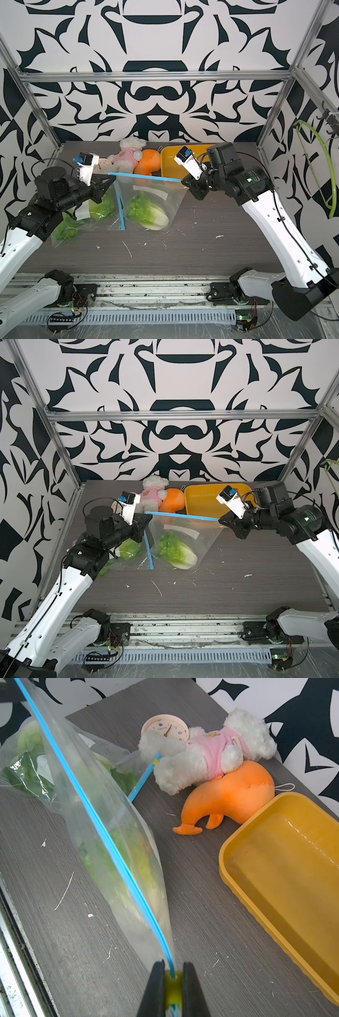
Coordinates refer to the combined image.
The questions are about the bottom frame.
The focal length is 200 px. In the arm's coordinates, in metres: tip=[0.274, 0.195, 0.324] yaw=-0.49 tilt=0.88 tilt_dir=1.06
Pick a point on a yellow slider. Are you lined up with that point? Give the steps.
Yellow slider: at (173, 990)
Where the gripper would land, going straight down: (179, 972)
Offset right in the image ≈ -0.004 m
Offset up in the image ≈ -0.005 m
Image right, in the arm's axes = (cos(yaw), sin(yaw)) = (cos(-0.49), sin(-0.49)) = (0.882, -0.471)
Image up, in the arm's axes = (-sin(yaw), cos(yaw)) = (0.471, 0.882)
Move = offset right × image right + offset up × image up = -0.004 × (0.882, -0.471) + (-0.005) × (0.471, 0.882) = (-0.006, -0.003) m
Target = tip + move = (0.274, 0.195) + (-0.006, -0.003) = (0.268, 0.192) m
Length of the move = √((-0.006)² + (-0.003)²) = 0.007 m
Lined up (within 0.02 m)? 0.007 < 0.02, so yes
